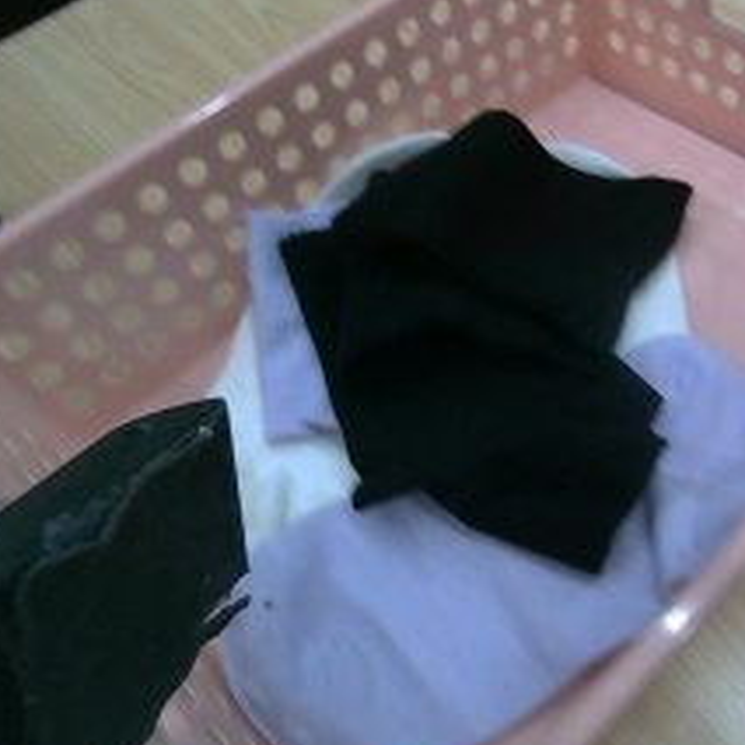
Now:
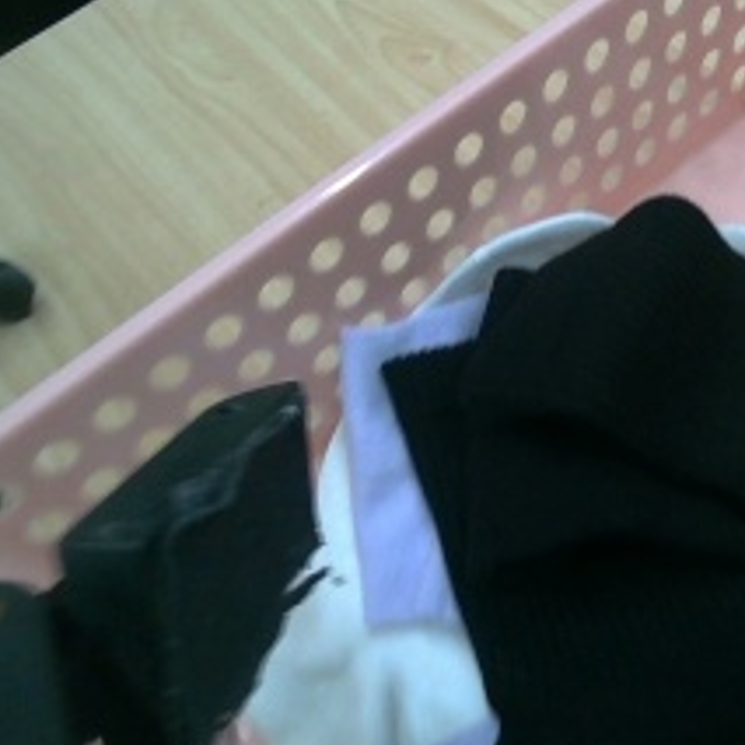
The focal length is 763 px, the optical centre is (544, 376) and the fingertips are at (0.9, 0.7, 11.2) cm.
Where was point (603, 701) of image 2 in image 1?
[432, 444]
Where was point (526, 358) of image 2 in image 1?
[383, 206]
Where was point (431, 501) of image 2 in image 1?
[317, 343]
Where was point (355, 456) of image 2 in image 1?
[258, 312]
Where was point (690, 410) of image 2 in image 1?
[505, 252]
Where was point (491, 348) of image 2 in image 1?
[360, 207]
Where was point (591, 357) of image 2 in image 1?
[425, 204]
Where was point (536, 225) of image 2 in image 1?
[402, 140]
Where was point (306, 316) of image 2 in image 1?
[217, 197]
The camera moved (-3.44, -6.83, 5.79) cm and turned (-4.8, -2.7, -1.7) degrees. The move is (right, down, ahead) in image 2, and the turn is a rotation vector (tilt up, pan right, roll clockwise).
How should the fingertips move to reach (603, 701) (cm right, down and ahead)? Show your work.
Match in image 1: (432, 444)
Lens distortion: small
Corrected for the turn = (432, 444) rotated by (4.8, 2.7, 1.7) degrees = (468, 377)
Shift in y = 377 - 701 = -324 px
Pixels from centre = 377 - 376 = 1 px
Depth = (focal length × move down - pixels from centre × move ahead) / shift = (763 × (-6.83) - 1 × 5.79) / (-324) = (-5211.29 - 5.79) / (-324) = -5217.08 / (-324) = 16.1 cm
Right of the camera = (x - centre x) × depth / focal length = (603 - 544) × 16.1 / 763 = 1.2 cm
Down from the camera = (y - centre y) × depth / focal length = (701 - 376) × 16.1 / 763 = 6.9 cm
Offset = (right, down, depth) - fingertips = (1.2, 6.9, 16.1) - (0.9, 0.7, 11.2) = (0.3, 6.2, 4.9) cm
Between the fingers? no
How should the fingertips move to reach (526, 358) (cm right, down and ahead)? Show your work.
Match in image 1: (383, 206)
Lens distortion: small
Corrected for the turn = (383, 206) rotated by (4.8, 2.7, 1.7) degrees = (423, 135)
Shift in y = 135 - 358 = -223 px
Pixels from centre = 135 - 376 = -241 px
Depth = (focal length × move down - pixels from centre × move ahead) / shift = (763 × (-6.83) - (-241) × 5.79) / (-223) = (-5211.29 - (-1395.39)) / (-223) = -3815.9 / (-223) = 17.1 cm
Right of the camera = (x - centre x) × depth / focal length = (526 - 544) × 17.1 / 763 = -0.4 cm
Down from the camera = (y - centre y) × depth / focal length = (358 - 376) × 17.1 / 763 = -0.4 cm
Offset = (right, down, depth) - fingertips = (-0.4, -0.4, 17.1) - (0.9, 0.7, 11.2) = (-1.3, -1.1, 5.9) cm
Between the fingers? no
